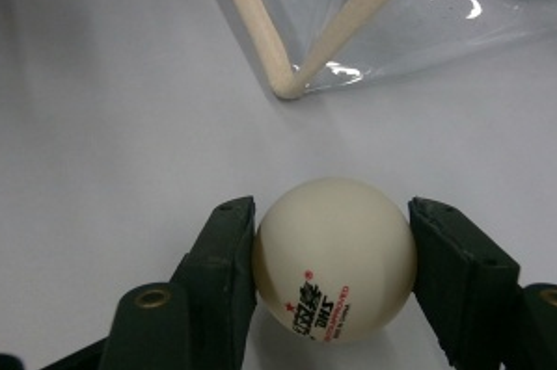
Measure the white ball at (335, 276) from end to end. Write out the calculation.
Physical size: about 3.1 cm
Opposite edges: (335, 179), (335, 341)
Apparent size = 341 - 179 = 162 px
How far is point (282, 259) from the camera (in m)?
0.072
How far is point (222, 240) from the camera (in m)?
0.077
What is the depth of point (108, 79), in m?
0.150
